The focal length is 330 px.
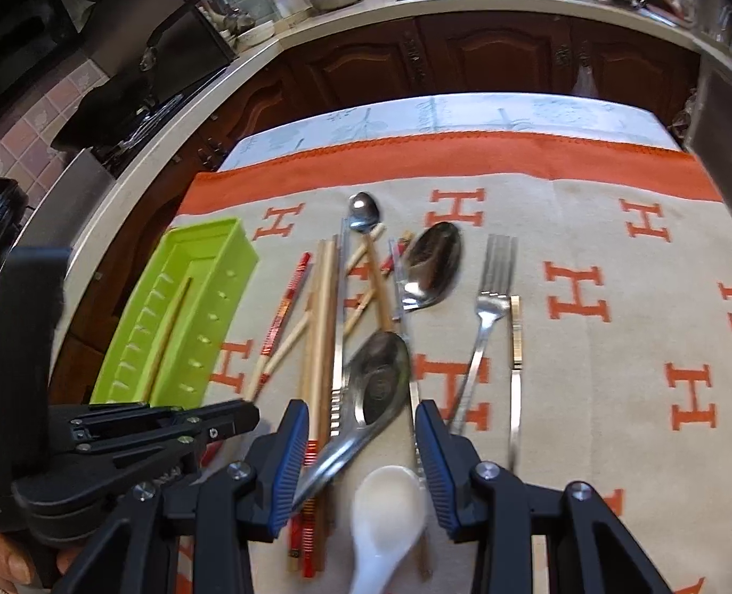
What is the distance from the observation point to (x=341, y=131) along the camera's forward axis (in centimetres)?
40.1

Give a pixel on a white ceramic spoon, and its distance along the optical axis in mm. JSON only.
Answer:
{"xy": [387, 505], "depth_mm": 149}

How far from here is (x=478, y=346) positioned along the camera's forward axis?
7.53 inches

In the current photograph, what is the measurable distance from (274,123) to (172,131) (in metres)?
0.332

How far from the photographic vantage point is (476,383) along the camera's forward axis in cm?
18.1

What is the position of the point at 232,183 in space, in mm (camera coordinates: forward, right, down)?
(400, -181, -157)

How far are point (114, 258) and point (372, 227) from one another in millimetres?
387

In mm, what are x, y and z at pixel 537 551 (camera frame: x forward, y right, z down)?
(117, 95, 135)

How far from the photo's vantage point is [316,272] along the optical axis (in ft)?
0.825

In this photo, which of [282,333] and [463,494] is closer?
[463,494]

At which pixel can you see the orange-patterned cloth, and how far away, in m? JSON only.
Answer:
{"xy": [627, 255], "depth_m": 0.189}

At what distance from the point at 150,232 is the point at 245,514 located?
51.4 cm

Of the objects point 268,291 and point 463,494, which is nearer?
point 463,494

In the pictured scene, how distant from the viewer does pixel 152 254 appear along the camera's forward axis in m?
0.443

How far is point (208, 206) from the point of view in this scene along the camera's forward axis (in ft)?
1.285

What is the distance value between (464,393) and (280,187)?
299mm

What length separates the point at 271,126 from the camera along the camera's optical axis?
69.6 cm

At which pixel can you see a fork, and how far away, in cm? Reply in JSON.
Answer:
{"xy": [488, 298], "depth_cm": 20.6}

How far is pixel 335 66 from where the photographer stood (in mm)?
705

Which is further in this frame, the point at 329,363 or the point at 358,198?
the point at 358,198
